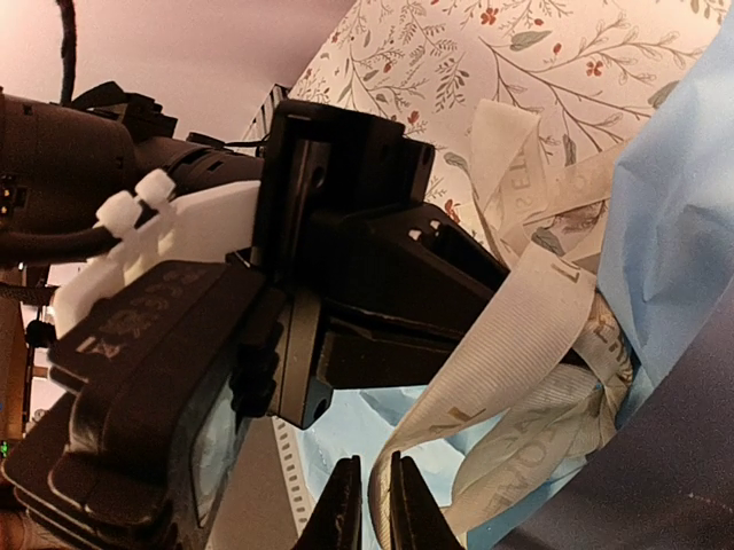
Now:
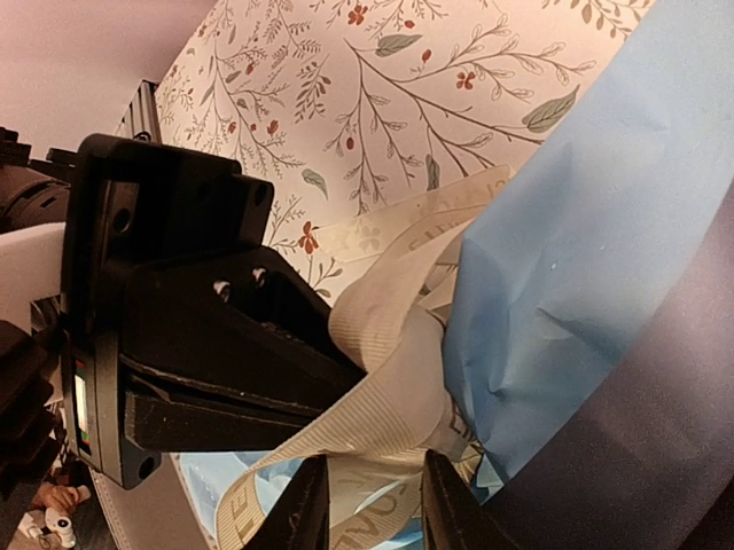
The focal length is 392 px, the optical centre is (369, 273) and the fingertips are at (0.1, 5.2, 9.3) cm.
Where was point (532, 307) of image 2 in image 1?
[680, 207]
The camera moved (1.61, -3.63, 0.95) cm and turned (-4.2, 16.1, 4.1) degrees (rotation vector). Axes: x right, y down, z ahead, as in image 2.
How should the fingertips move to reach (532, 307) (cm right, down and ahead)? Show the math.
Same point in image 1: (680, 207)
Lens distortion: too large to triangulate
Estimated depth ≈ 9.0 cm
Right of the camera ≈ 4.0 cm
Down from the camera ≈ 0.8 cm
From the fingertips = (right, down, depth) − fingertips = (4.0, 0.8, 9.0) − (0.1, 5.2, 9.3) = (3.9, -4.4, -0.3) cm
Would the fingertips close on that exact spot? no
